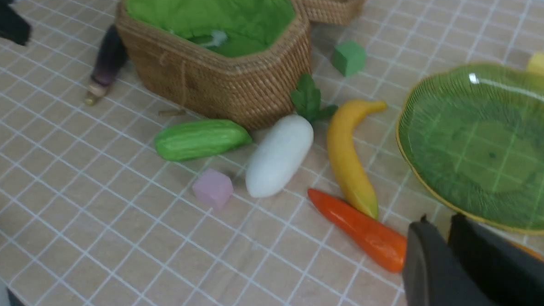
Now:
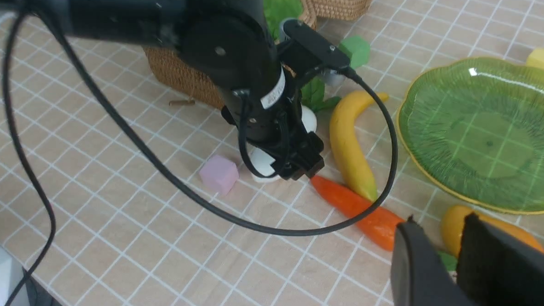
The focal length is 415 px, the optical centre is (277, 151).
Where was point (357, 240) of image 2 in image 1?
[359, 260]
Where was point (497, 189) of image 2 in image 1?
[500, 202]
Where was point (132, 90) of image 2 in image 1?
[120, 99]
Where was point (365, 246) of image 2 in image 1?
[367, 267]
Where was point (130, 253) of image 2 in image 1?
[120, 273]
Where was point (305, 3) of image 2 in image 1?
[296, 7]
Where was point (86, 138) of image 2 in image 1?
[73, 150]
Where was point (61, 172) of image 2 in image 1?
[47, 186]
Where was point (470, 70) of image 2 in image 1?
[470, 76]
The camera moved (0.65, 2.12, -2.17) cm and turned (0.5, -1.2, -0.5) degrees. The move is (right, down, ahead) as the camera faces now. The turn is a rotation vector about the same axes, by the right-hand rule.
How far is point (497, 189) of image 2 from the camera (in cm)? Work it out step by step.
Match in image 1: (500, 202)
Lens distortion: small
With the camera's turn undone = (500, 202) rotated by (-0.5, 1.2, 0.5) degrees = (511, 208)
Disparity in y = 208 - 189 = 19 px
Pixels from centre = 208 - 151 = 57 px
Depth = (focal length * move down - pixels from centre * move ahead) / disparity = (415 * 2.12 - 57 * (-2.17)) / 19 = (879.8 - (-123.69)) / 19 = 1003.49 / 19 = 52.8 cm
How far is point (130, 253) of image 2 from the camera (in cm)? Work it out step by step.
Match in image 1: (120, 273)
Lens distortion: small
With the camera's turn undone = (120, 273) rotated by (-0.5, 1.2, 0.5) degrees = (128, 275)
Disparity in y = 275 - 253 = 22 px
Pixels from centre = 275 - 151 = 124 px
Depth = (focal length * move down - pixels from centre * move ahead) / disparity = (415 * 2.12 - 124 * (-2.17)) / 22 = (879.8 - (-269.08)) / 22 = 1148.88 / 22 = 52.2 cm
